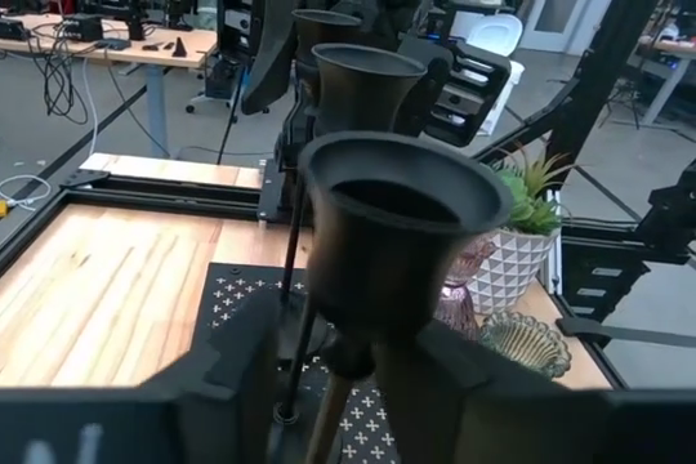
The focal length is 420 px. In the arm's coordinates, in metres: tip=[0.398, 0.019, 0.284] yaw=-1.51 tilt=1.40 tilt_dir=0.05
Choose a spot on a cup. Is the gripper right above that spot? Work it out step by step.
Cup: at (400, 221)
Where the gripper would land: (325, 309)
Gap right in the image: about 0.003 m
Gap up in the image: about -0.029 m (as if seen from straight overhead; perspective puts the point's pixel above the landing spot)
Image right, in the arm's axes = (cos(yaw), sin(yaw)) = (cos(-1.51), sin(-1.51)) = (0.061, -0.998)
Image up, in the arm's axes = (-sin(yaw), cos(yaw)) = (0.998, 0.061)
Move = gap right * image right + gap up * image up = 0.003 * (0.061, -0.998) + (-0.029) * (0.998, 0.061) = (-0.029, -0.005) m
New position = tip + move = (0.398, 0.019) + (-0.029, -0.005) = (0.369, 0.014) m
Distance to move = sqrt((-0.029)^2 + (-0.005)^2) = 0.029 m
Lined up (within 0.02 m)? 0.029 >= 0.02, so no
